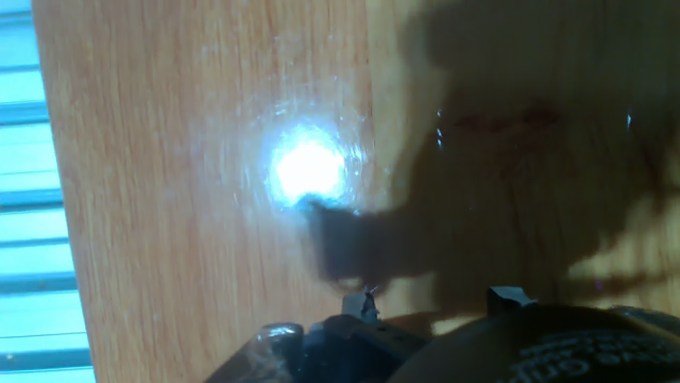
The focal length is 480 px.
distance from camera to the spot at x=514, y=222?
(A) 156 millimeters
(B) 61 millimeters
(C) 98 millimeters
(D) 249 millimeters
(D)

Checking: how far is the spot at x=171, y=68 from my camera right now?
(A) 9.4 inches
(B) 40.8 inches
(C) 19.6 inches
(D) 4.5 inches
(A)

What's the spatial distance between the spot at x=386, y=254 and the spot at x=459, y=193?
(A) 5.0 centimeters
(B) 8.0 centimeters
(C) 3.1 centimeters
(A)

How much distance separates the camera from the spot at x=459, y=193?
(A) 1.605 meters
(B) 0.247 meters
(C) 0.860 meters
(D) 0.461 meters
(B)

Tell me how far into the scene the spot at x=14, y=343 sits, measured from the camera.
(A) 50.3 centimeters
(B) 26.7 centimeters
(B)

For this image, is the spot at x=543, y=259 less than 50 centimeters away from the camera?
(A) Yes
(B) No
(A)

